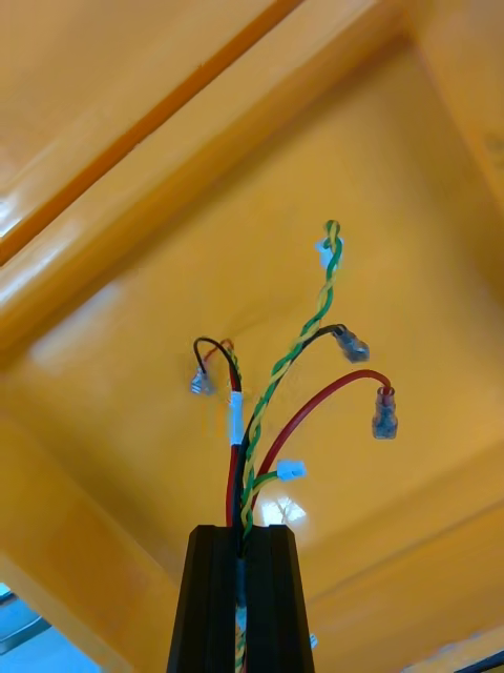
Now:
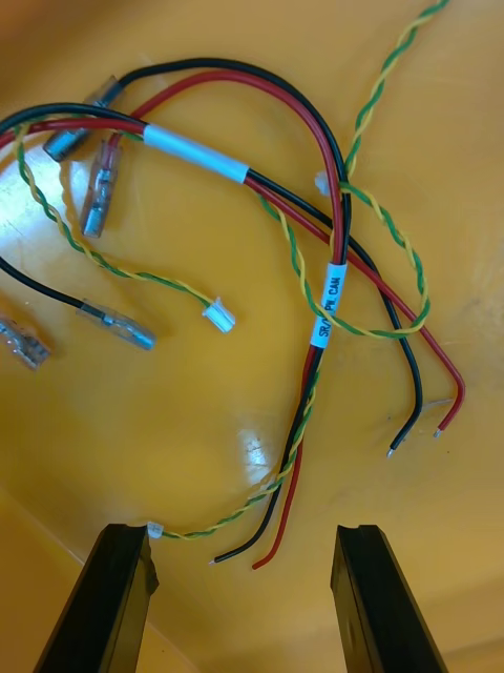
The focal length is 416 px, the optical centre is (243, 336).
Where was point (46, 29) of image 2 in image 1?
[103, 281]
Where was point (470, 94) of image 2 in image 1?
[271, 285]
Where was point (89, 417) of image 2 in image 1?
[126, 439]
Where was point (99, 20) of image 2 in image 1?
[123, 275]
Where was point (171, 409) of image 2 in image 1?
[166, 431]
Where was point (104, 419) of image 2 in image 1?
[134, 439]
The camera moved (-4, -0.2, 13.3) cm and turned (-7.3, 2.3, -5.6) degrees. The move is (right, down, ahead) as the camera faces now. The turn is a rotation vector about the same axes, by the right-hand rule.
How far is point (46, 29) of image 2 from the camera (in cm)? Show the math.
Match in image 1: (103, 281)
Lens distortion: small
Without the rotation = (103, 281) rotated by (7.3, -2.3, 5.6) degrees = (89, 210)
Parallax in y = 210 - 29 = 181 px
Pixels from centre = 210 - 336 = -126 px
Depth = (focal length * move down - pixels from centre * move ahead) / parallax = (416 * (-0.2) - (-126) * 13.3) / 181 = (-83.2 - (-1675.8)) / 181 = 1592.6 / 181 = 8.8 cm
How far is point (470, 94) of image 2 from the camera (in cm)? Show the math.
Match in image 1: (271, 285)
Lens distortion: small
Without the rotation = (271, 285) rotated by (7.3, -2.3, 5.6) degrees = (262, 233)
Parallax in x = 262 - 470 = -208 px
Pixels from centre = 262 - 243 = 19 px
Depth = (focal length * move right - pixels from centre * move ahead) / parallax = (416 * (-4) - 19 * 13.3) / (-208) = (-1664 - 252.7) / (-208) = -1916.7 / (-208) = 9.2 cm
